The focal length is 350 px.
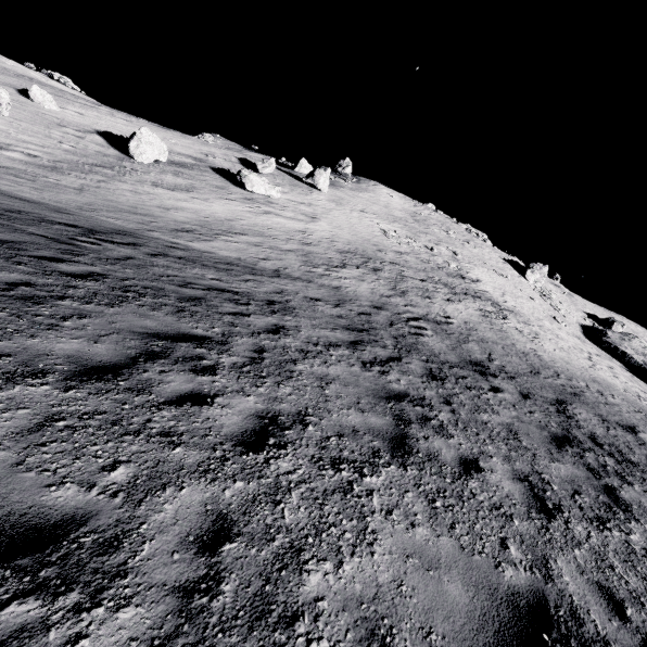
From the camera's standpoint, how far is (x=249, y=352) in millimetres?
6464

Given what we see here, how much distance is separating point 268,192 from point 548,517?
28.2m

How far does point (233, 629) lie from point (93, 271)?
7874 millimetres

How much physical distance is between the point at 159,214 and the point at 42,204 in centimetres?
479

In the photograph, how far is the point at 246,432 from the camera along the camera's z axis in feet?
13.7

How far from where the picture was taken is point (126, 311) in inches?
252

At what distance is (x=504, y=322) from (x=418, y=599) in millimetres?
19923

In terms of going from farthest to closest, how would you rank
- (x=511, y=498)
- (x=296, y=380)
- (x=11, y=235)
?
(x=11, y=235), (x=296, y=380), (x=511, y=498)

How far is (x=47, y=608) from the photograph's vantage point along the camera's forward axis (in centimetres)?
200

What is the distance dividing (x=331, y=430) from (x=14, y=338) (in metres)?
4.23

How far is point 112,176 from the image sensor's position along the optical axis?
20246mm

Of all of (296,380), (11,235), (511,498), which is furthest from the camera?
(11,235)

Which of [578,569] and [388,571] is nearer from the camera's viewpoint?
[388,571]

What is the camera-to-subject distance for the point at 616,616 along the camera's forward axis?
3.31m

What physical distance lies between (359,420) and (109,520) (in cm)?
352

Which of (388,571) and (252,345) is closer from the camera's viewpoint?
(388,571)

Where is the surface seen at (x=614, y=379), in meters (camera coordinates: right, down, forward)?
(16.65, 3.19, 19.30)

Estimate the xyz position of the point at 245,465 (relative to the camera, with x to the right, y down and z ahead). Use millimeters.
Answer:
(-809, 1488, 3630)

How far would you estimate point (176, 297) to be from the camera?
8.01 meters

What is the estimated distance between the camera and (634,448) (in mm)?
8702

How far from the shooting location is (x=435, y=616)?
271cm

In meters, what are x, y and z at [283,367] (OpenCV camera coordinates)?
(-0.71, 0.81, 6.34)
